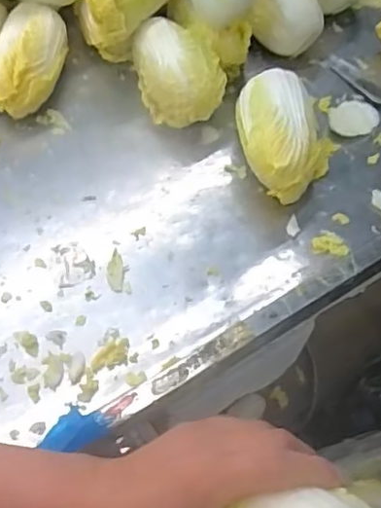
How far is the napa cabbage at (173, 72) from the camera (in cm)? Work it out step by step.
Opposite edges: (171, 20), (171, 128)
Physical size: about 11.9 cm
Size in pixels = 128 - 20 = 108 px
Focal length: about 600 px
Depth = focal length * physical size / size in pixels = 600 * 11.9 / 108 = 66.1 cm
